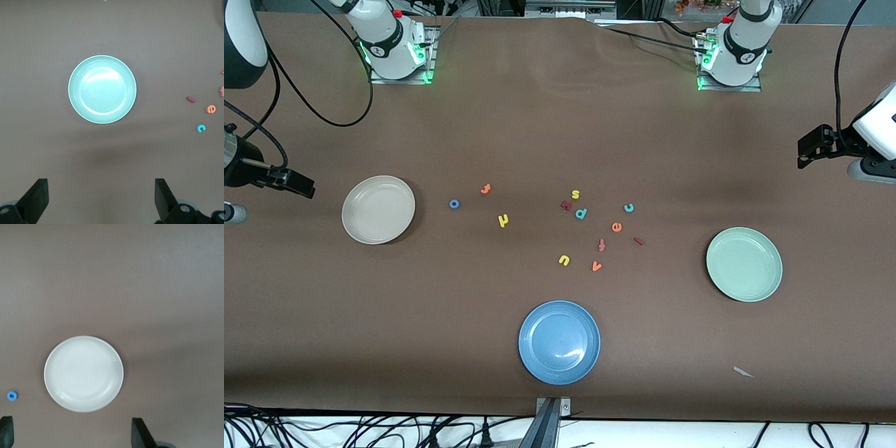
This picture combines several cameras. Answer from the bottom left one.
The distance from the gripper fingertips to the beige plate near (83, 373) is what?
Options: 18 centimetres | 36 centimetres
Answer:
36 centimetres
